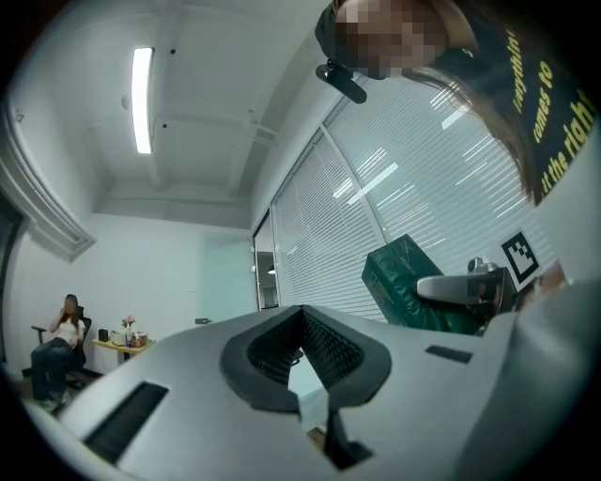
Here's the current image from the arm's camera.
depth to the spot at pixel x=308, y=120 (feet): 3.8
the spot at pixel x=300, y=231 range from camera (feet): 3.8
the spot at pixel x=190, y=131 observed depth (feet): 4.7
estimated depth of the spot at pixel x=214, y=180 (feet): 8.0
camera-to-spot at pixel x=228, y=138 distance (feet): 5.7
far object the spot at pixel x=291, y=272 vs the spot at pixel x=356, y=293: spot at pixel x=291, y=272
